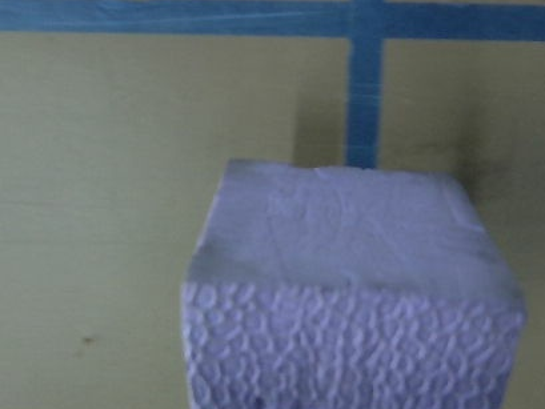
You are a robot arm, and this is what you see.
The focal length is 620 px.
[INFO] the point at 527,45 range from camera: 17 cm
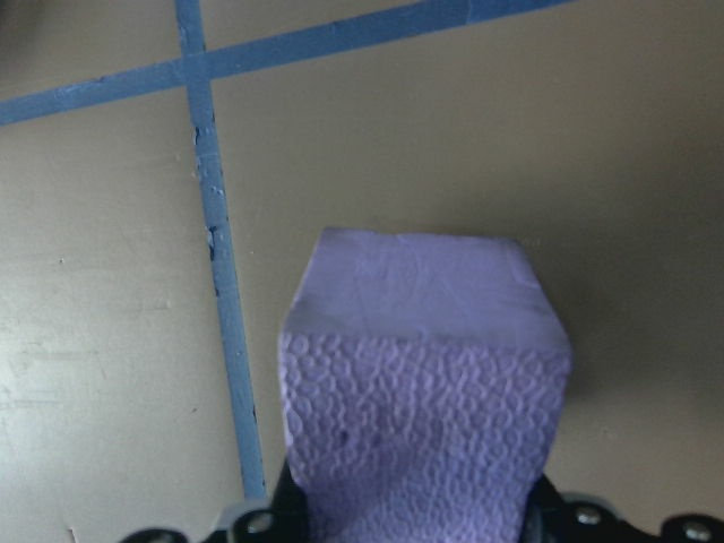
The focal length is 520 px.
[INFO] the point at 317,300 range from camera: 12 cm
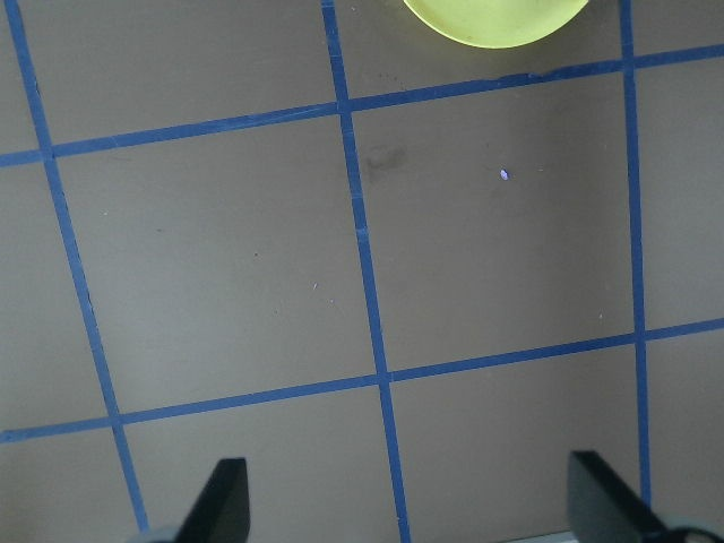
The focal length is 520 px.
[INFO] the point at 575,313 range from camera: 47 cm
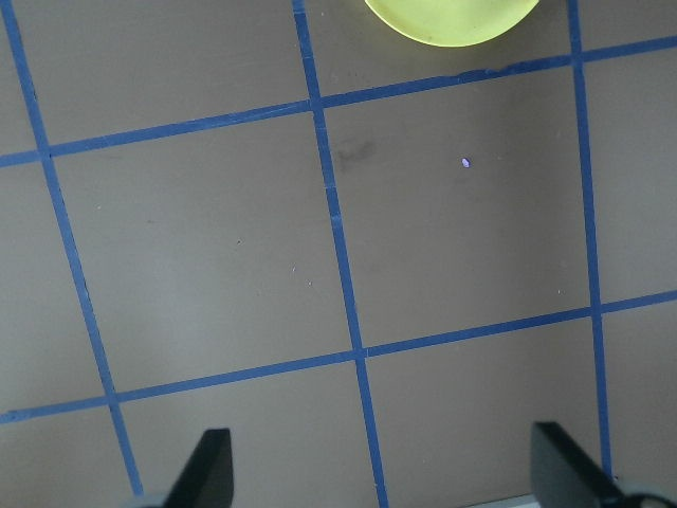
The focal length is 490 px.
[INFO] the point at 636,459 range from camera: 52 cm
